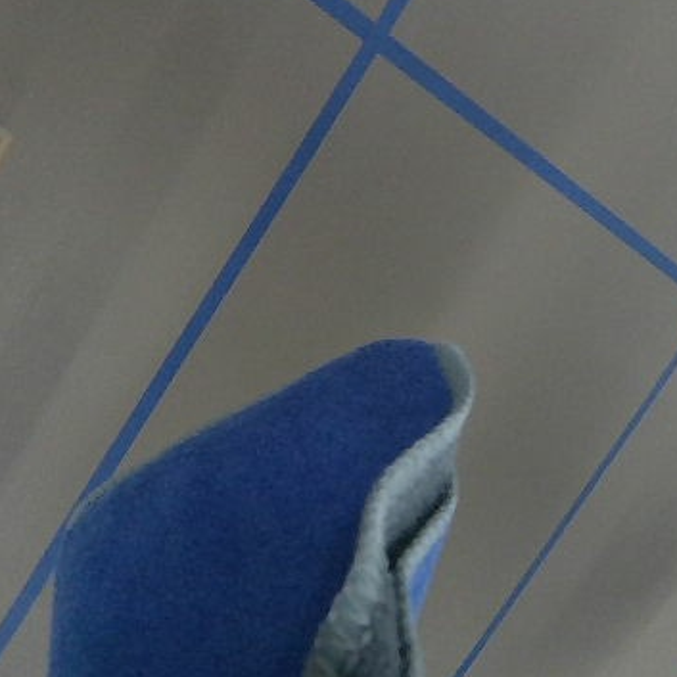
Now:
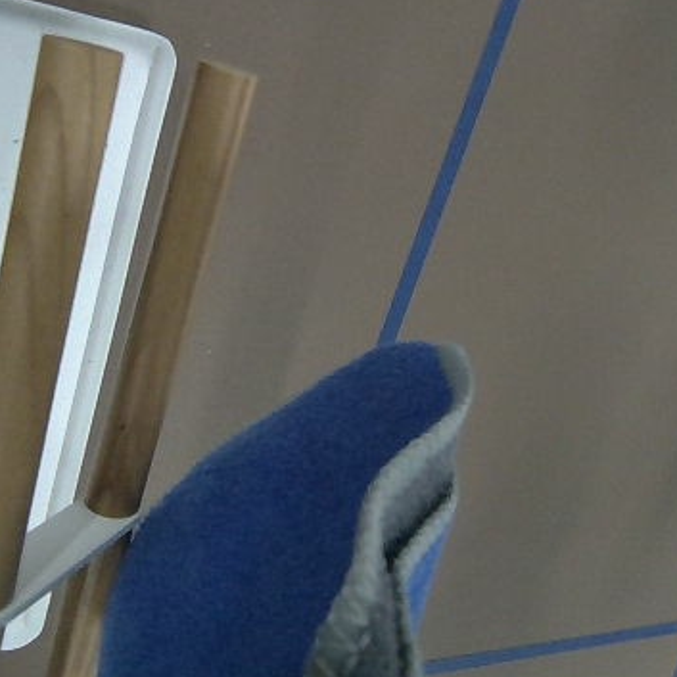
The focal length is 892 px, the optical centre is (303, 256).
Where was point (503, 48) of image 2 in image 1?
[311, 159]
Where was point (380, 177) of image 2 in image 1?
[175, 245]
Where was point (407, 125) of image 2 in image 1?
[209, 205]
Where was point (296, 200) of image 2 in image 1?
[89, 247]
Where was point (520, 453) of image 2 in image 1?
hidden
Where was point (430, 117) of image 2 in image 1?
[232, 203]
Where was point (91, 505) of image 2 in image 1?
out of view
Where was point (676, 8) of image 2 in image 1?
[479, 160]
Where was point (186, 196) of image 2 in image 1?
out of view
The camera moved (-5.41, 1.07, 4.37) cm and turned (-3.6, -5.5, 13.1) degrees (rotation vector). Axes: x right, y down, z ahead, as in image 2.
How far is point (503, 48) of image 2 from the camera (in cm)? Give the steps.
Same point in image 1: (311, 159)
Lens distortion: small
Corrected for the turn = (311, 159) rotated by (3.6, 5.5, -13.1) degrees = (368, 93)
Parallax in x = 368 - 503 = -135 px
Pixels from centre = 368 - 303 = 65 px
Depth = (focal length * move right - pixels from centre * move ahead) / parallax = (892 * (-5.41) - 65 * 4.37) / (-135) = (-4825.72 - 284.05) / (-135) = -5109.77 / (-135) = 37.9 cm
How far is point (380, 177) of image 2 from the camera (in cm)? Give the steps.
Same point in image 1: (175, 245)
Lens distortion: small
Corrected for the turn = (175, 245) rotated by (3.6, 5.5, -13.1) degrees = (255, 209)
Parallax in x = 255 - 380 = -125 px
Pixels from centre = 255 - 303 = -48 px
Depth = (focal length * move right - pixels from centre * move ahead) / parallax = (892 * (-5.41) - (-48) * 4.37) / (-125) = (-4825.72 - (-209.76)) / (-125) = -4615.96 / (-125) = 36.9 cm
